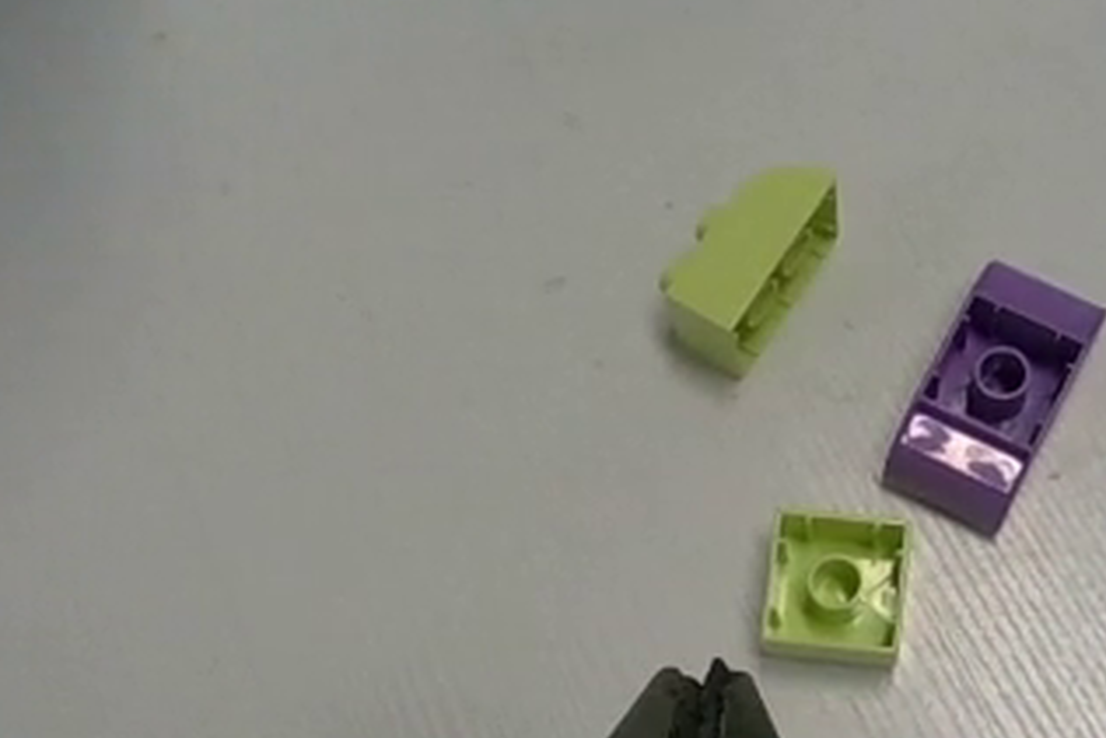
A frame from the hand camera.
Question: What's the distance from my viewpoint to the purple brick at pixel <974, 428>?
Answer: approximately 321 millimeters

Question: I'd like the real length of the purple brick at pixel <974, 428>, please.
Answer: approximately 60 millimeters

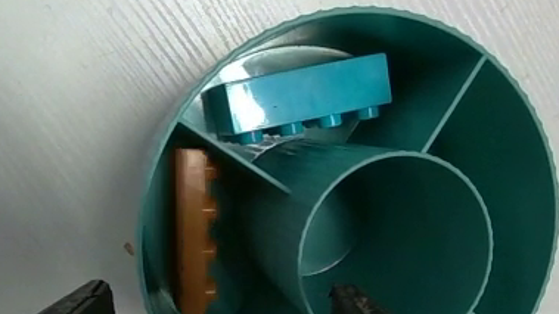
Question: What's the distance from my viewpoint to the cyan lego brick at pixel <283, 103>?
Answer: approximately 210 millimeters

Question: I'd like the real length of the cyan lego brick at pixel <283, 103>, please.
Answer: approximately 68 millimeters

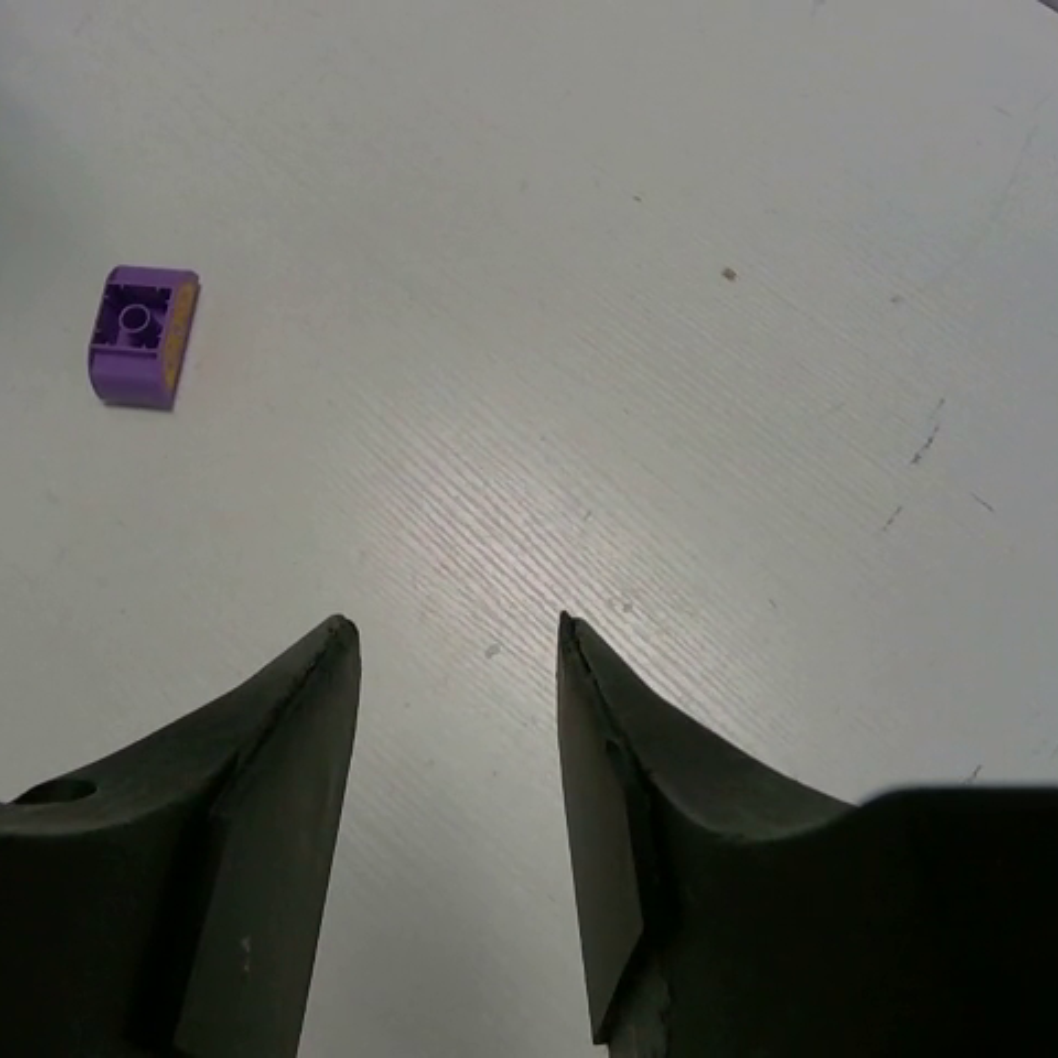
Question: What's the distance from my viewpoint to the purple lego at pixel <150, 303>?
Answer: approximately 372 millimeters

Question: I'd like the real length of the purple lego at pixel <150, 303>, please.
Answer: approximately 59 millimeters

